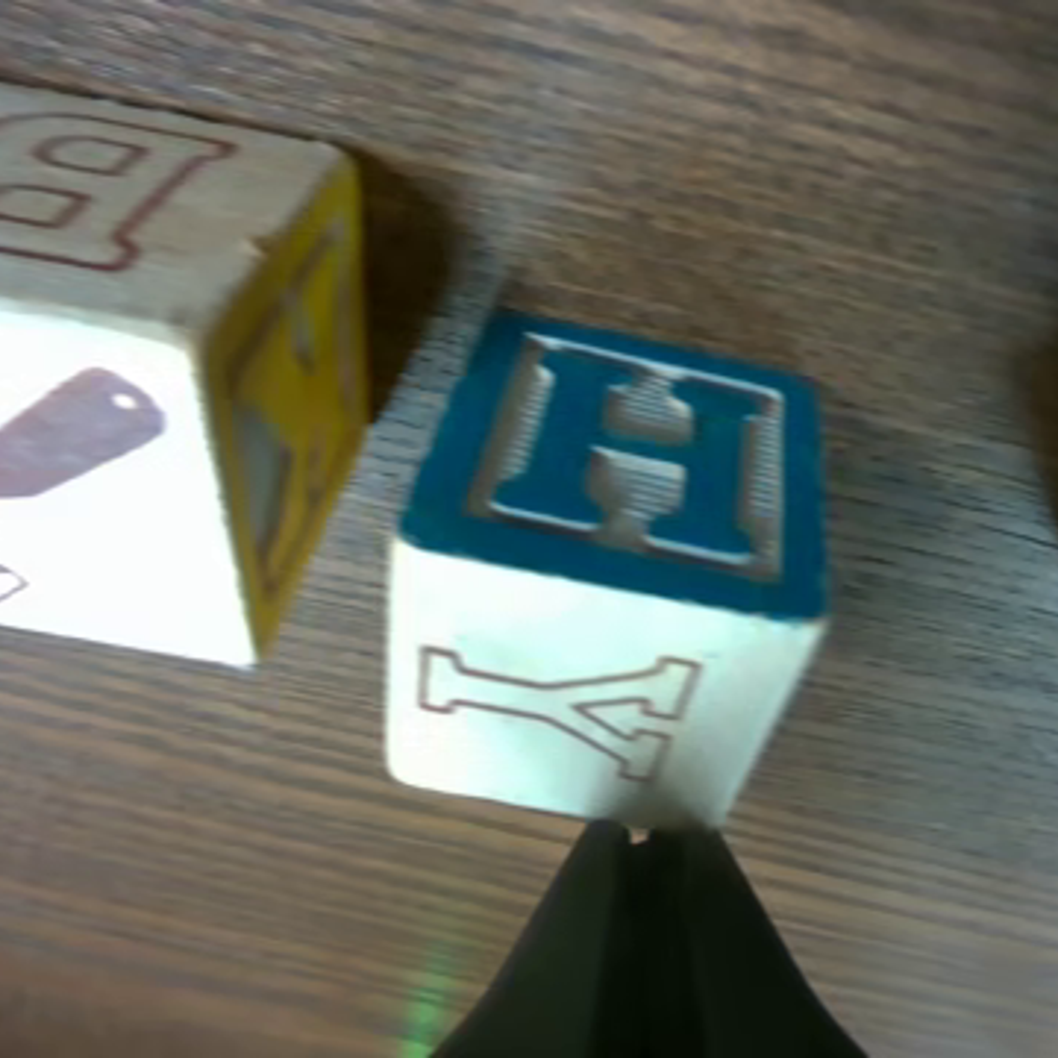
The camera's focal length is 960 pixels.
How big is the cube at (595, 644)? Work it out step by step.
Actual span: about 4.2 cm
Endpoints: (562, 811), (656, 345)
Span in the image = sqrt((656 - 562)^2 + (811 - 345)^2) = 475 px
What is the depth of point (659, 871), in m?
0.082
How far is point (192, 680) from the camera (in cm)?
12.9
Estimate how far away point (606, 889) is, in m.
0.076
